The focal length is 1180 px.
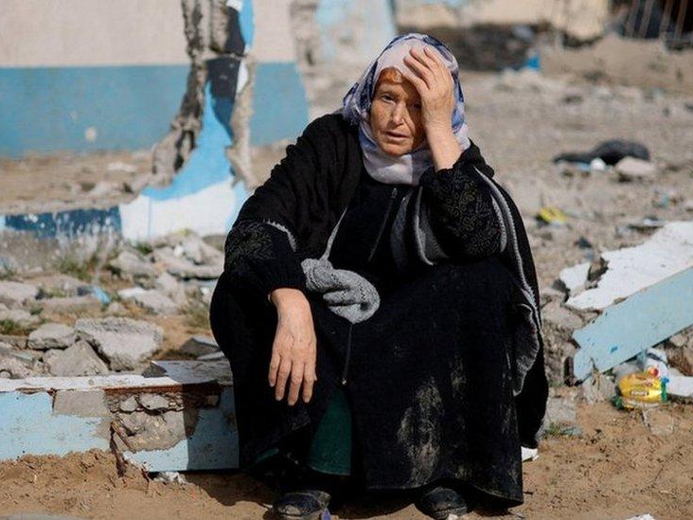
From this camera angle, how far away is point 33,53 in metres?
7.89

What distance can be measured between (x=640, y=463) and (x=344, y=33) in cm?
1193

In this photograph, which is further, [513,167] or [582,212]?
[513,167]

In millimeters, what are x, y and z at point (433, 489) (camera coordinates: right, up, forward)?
(253, -670, 3443)

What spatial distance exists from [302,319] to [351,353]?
18cm

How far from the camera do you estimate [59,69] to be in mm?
8041

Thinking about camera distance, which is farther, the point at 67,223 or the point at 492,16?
the point at 492,16

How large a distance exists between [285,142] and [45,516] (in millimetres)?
6071

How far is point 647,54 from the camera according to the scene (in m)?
14.6

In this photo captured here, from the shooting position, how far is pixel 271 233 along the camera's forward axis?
345cm

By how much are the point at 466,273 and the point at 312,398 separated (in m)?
0.57

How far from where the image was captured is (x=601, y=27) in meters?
18.1

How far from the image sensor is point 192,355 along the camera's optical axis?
15.0ft

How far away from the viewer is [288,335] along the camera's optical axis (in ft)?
10.6

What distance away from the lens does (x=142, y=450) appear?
11.8 ft

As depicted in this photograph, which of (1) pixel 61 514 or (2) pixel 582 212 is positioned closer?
(1) pixel 61 514

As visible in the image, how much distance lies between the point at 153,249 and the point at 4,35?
8.44 feet

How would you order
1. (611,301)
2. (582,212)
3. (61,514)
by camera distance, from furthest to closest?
1. (582,212)
2. (611,301)
3. (61,514)

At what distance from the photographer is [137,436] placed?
359cm

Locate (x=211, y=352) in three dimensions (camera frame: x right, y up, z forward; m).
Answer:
(-0.52, -0.36, 4.57)

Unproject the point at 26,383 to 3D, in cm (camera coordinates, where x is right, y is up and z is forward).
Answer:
(-96, -37, 352)

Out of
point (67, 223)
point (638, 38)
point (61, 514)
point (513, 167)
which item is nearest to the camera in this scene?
point (61, 514)

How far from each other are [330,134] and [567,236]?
135 inches
